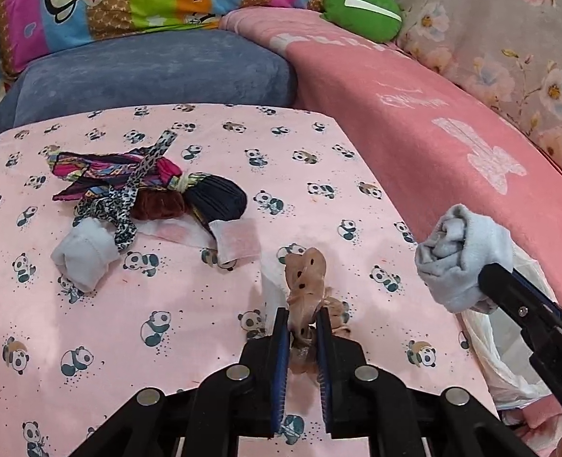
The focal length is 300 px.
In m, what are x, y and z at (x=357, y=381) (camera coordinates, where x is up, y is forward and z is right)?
(-0.042, 0.072, 0.021)

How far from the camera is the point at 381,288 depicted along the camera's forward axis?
0.953 feet

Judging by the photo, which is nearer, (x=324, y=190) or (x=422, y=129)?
(x=324, y=190)

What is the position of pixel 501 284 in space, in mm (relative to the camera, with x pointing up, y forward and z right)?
(-29, 125, 119)

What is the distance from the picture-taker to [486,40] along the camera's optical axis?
2.364 ft

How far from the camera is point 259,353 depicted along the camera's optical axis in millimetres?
90

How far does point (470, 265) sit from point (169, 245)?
0.826 ft

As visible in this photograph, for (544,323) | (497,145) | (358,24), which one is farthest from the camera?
(358,24)

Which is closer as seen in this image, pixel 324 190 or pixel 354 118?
pixel 324 190

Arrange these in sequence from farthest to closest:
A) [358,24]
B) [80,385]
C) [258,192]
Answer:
1. [358,24]
2. [258,192]
3. [80,385]

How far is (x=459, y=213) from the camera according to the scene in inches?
6.13

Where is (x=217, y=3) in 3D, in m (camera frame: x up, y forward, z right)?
(0.777, 0.786, -0.233)

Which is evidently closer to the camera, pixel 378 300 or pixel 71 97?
pixel 378 300

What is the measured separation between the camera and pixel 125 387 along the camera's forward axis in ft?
0.594

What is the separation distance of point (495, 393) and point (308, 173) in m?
0.368

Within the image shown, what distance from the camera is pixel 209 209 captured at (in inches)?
10.81

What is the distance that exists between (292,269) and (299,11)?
3.935 feet

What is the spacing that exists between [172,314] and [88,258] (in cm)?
8.6

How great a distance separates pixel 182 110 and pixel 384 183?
0.417 m

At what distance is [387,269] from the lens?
310 millimetres

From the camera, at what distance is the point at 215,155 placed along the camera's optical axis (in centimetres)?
37.1

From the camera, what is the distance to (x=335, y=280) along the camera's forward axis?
28.7 cm

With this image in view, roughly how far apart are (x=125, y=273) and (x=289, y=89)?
0.699 meters
